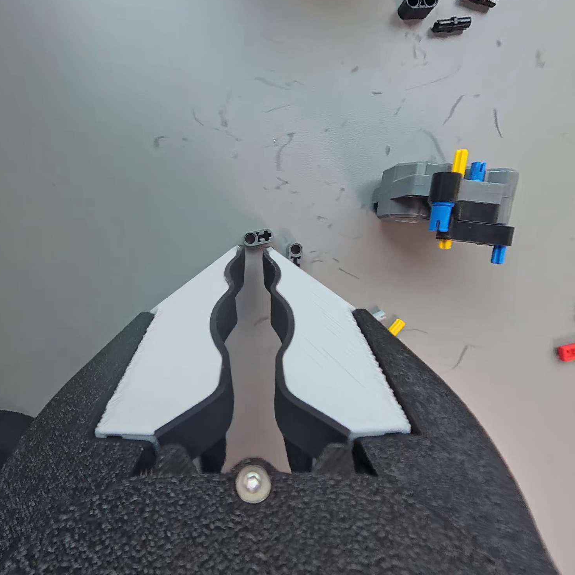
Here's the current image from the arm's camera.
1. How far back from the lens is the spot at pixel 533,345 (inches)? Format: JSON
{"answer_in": 7.7}
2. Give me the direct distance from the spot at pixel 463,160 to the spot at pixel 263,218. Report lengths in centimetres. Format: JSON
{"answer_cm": 8.8}
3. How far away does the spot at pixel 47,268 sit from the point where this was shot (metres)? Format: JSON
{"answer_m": 0.146}
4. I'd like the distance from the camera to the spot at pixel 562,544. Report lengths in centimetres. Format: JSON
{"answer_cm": 21.9}
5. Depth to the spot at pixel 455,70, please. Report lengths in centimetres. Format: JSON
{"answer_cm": 16.3}
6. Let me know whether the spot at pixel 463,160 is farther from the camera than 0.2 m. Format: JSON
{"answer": false}
